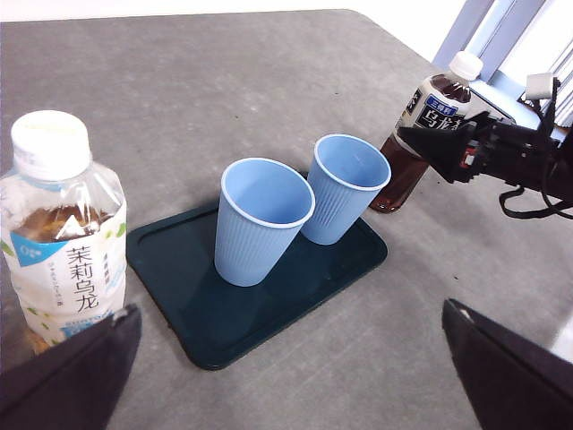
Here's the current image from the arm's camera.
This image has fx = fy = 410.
- Estimate the bottle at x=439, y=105's position minus the fingertip point, component-wise along the camera axes x right, y down, z forward, in m.
= (0.157, -0.149, 0.318)
